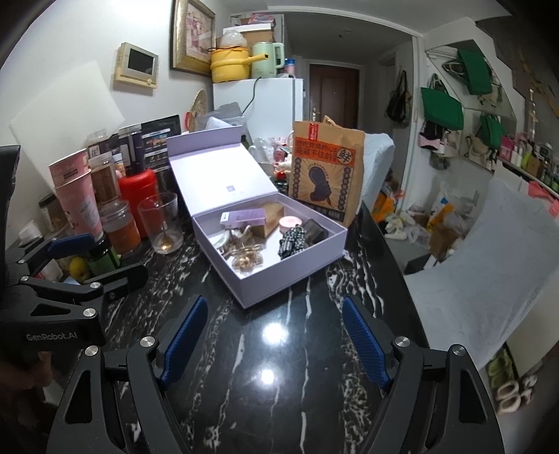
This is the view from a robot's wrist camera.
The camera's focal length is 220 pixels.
Comparing point (298,265) and point (382,207), the more distant object is point (382,207).
The distance between the lens and point (391,403) is forty-five millimetres.
Measured in 3D, the distance from point (287,60) to point (94,184) is one thousand two hundred fifty-one millimetres.
In camera coordinates, point (94,184) has a depth of three hundred fifteen millimetres.
